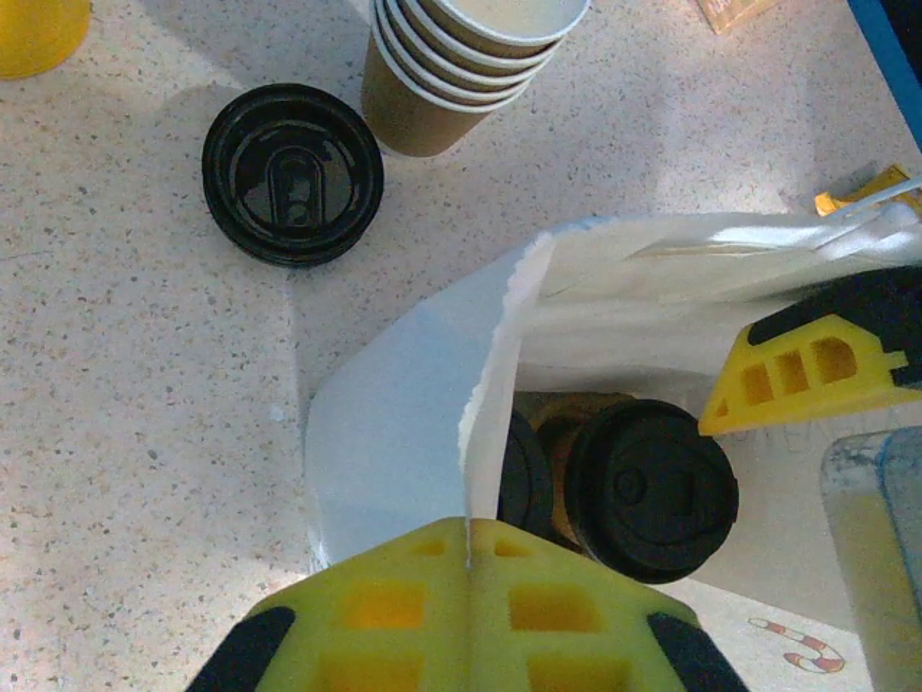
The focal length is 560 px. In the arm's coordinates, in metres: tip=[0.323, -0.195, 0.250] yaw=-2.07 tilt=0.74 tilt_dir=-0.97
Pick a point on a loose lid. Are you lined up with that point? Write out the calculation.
Loose lid: pixel (293, 173)
Spot straight below the gripper: (311, 475)
Offset right in the picture ≈ -0.019 m
Offset up in the picture ≈ 0.160 m
Picture right, in the arm's axes = (cos(yaw), sin(yaw)) = (cos(-2.07), sin(-2.07)) = (-0.479, -0.878)
Picture up, in the arm's axes = (-sin(yaw), cos(yaw)) = (0.878, -0.479)
Move = offset right * picture right + offset up * picture up = -0.019 * (-0.479, -0.878) + 0.160 * (0.878, -0.479) = (0.150, -0.060) m
Goal = tip + move = (0.323, -0.195) + (0.150, -0.060) = (0.473, -0.255) m
Length of the move = sqrt(0.150^2 + (-0.060)^2) = 0.162 m
Lined up (within 0.02 m)? 0.162 >= 0.02, so no
